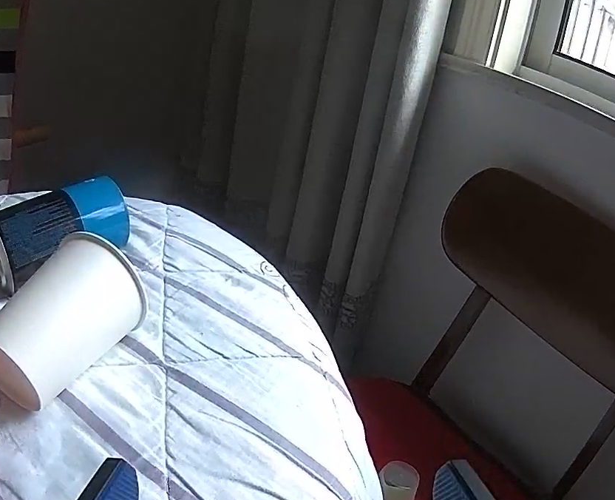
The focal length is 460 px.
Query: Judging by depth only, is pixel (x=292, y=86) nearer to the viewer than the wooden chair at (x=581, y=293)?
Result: nope
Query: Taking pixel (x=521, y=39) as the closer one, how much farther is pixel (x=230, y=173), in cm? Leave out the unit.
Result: 44.0
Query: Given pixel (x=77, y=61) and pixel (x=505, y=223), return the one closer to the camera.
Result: pixel (x=505, y=223)
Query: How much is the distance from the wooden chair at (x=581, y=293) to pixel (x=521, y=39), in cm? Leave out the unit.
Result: 46.8
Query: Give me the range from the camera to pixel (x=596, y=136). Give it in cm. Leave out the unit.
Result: 54.5
